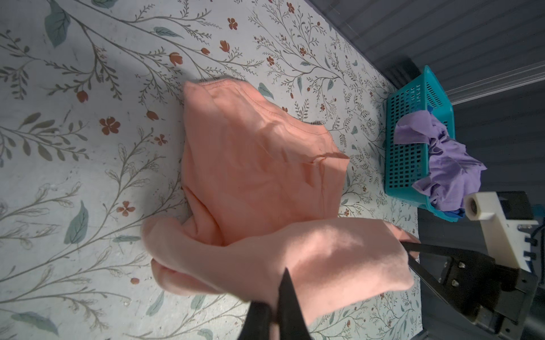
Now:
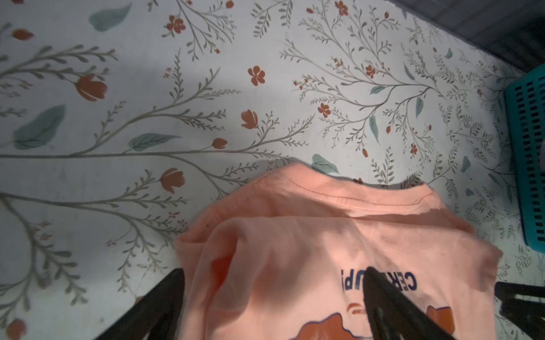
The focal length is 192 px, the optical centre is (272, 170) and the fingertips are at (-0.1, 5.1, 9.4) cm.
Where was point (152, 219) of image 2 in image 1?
[162, 74]
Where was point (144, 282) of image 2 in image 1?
[153, 104]
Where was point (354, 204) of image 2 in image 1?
[278, 118]
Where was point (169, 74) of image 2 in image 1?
[181, 1]
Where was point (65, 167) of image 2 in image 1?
[117, 25]
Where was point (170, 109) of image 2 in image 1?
[179, 20]
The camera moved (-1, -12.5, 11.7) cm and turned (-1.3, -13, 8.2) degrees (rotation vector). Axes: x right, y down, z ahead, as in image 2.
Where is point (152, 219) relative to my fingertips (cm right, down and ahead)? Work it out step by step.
Match in image 1: (162, 74)
Lens distortion: small, but non-square pixels can throw off triangulation
Estimated depth ≈ 12.8 cm
Right of the camera ≈ -8.1 cm
Down from the camera ≈ 3.1 cm
From the fingertips = (right, down, depth) - fingertips = (-8.1, 3.1, 12.8) - (-0.1, 5.1, 9.4) = (-8.0, -2.0, 3.4) cm
Would closing now pinch that exact spot? no
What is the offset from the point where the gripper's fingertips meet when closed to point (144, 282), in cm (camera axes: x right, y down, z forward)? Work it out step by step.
Match in image 1: (153, 104)
Lens distortion: small, but non-square pixels can throw off triangulation
Estimated depth ≈ 12.2 cm
Right of the camera ≈ -8.2 cm
Down from the camera ≈ 6.7 cm
From the fingertips = (right, down, depth) - fingertips = (-8.2, 6.7, 12.2) - (-0.1, 5.1, 9.4) = (-8.1, 1.6, 2.8) cm
Would closing now pinch that exact spot? no
